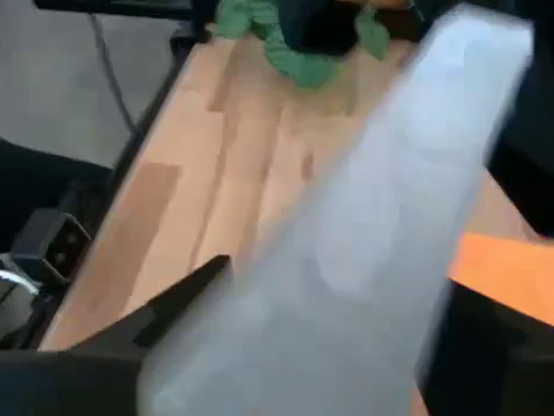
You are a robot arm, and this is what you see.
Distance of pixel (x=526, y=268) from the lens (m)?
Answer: about 0.33 meters
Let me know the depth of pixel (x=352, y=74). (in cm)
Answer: about 50 centimeters
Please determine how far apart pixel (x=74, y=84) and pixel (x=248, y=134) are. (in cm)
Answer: about 186 centimeters
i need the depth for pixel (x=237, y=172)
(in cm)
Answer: about 39 centimeters
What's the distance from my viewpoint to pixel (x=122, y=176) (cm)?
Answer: about 39 centimeters
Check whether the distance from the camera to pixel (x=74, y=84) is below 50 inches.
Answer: no
